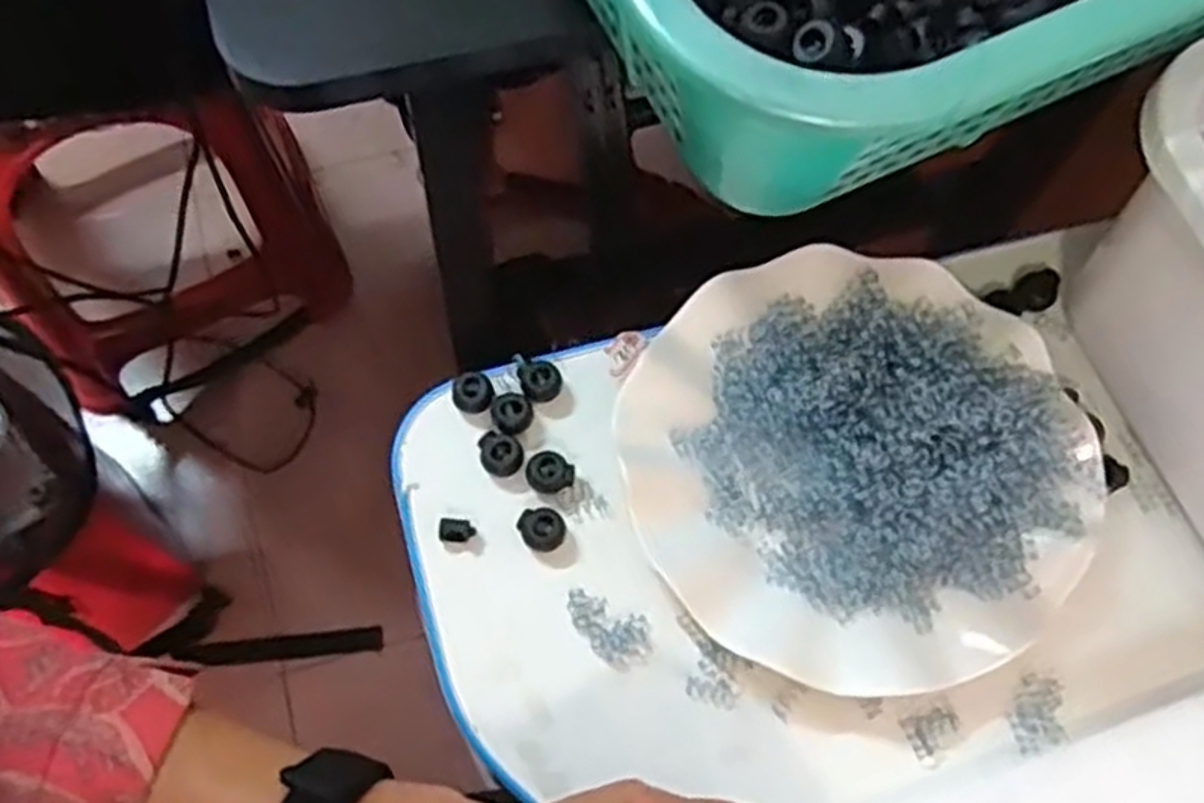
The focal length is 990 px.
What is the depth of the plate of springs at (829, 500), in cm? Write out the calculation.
Edge pixels: (618, 469), (1105, 469)
Real size ≈ 19.5 cm
Size in the image = 1105 − 618 = 487 px
Depth = focal length × real size ÷ size in the image = 990 × 19.5 ÷ 487 = 39.6 cm
